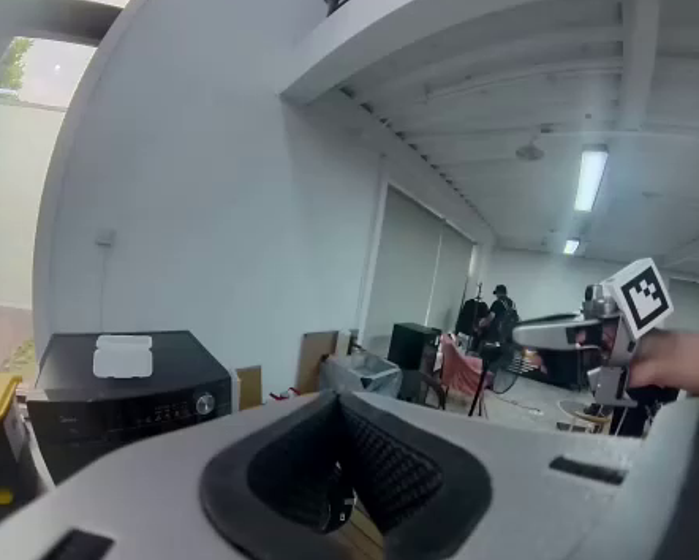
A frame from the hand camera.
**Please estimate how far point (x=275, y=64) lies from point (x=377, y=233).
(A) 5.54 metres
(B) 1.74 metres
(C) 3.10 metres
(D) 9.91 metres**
(B) 1.74 metres

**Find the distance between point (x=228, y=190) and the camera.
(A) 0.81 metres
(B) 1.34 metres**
(B) 1.34 metres

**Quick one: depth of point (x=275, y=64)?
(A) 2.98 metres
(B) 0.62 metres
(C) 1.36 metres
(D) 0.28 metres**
(C) 1.36 metres

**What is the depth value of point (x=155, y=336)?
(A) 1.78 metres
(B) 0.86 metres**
(B) 0.86 metres

